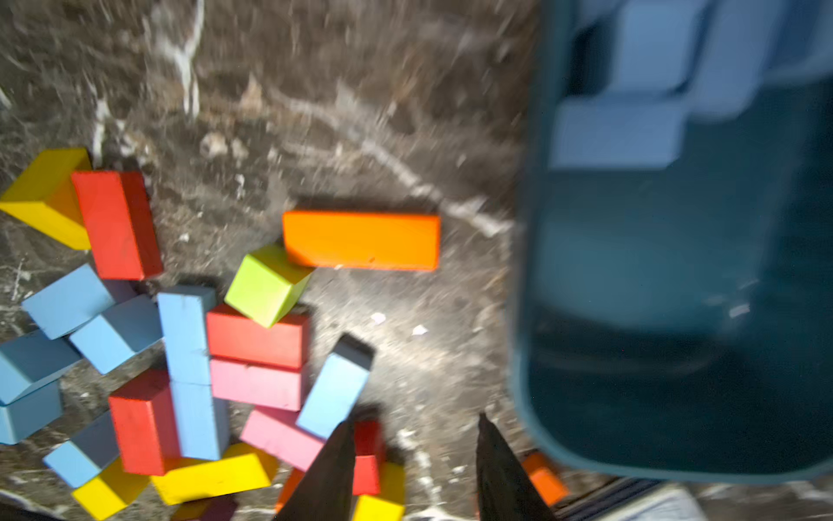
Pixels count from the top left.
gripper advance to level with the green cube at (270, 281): 0.075 meters
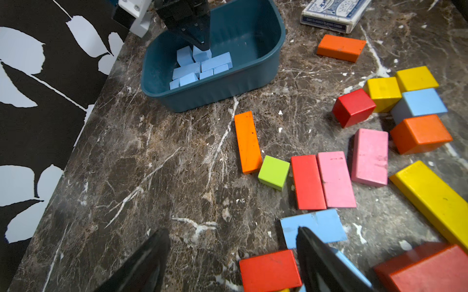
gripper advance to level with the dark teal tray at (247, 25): 0.331 meters
